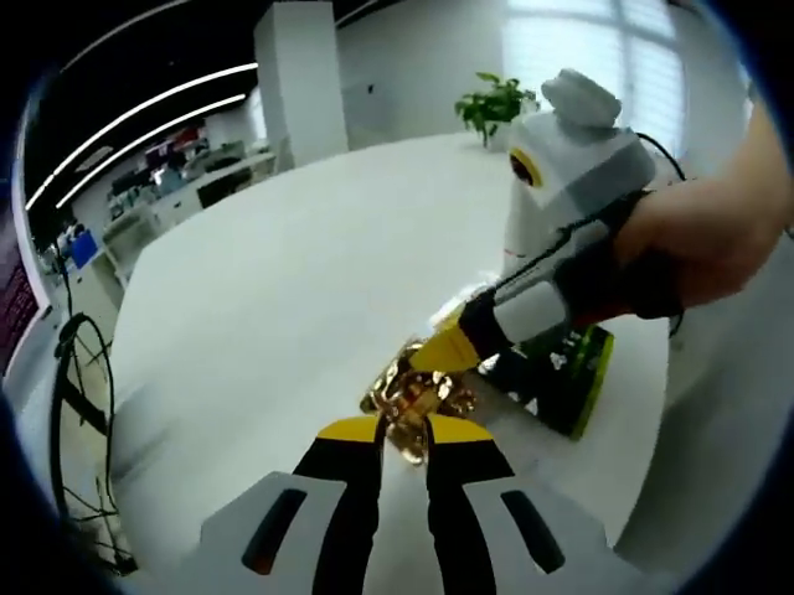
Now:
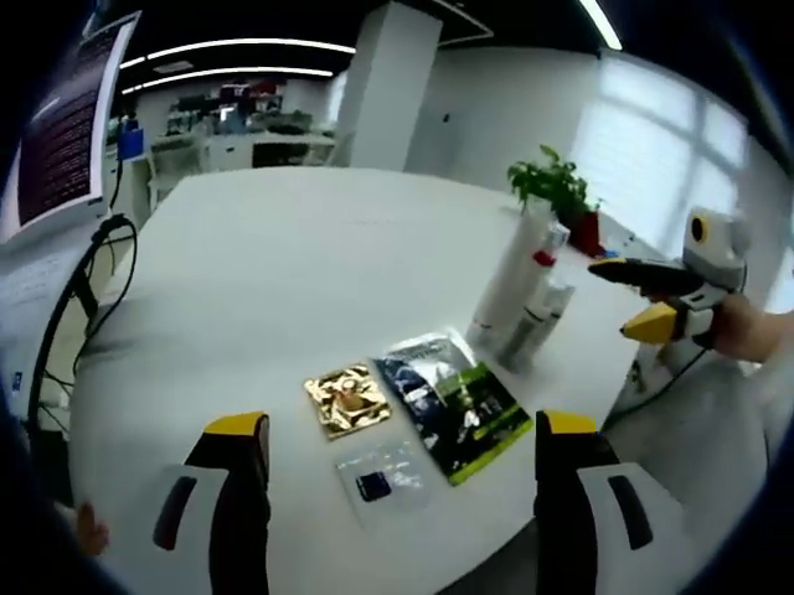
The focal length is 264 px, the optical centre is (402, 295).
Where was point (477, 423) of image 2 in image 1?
[565, 361]
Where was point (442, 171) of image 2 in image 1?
[387, 139]
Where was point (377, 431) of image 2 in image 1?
hidden
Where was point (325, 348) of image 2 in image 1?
[361, 352]
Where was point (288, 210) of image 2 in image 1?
[254, 227]
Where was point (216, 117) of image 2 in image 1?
[152, 184]
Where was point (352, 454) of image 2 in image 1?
hidden
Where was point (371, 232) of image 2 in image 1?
[350, 211]
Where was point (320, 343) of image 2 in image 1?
[353, 349]
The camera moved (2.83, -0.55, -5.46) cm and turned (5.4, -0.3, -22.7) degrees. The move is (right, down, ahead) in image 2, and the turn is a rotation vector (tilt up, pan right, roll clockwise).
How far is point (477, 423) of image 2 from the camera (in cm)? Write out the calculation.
Match in image 1: (565, 361)
Lens distortion: too large to triangulate
Depth by eye ≈ 22.8 cm
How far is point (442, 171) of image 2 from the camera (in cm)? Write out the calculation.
Match in image 1: (387, 139)
Lens distortion: too large to triangulate
Depth by eye ≈ 320.4 cm
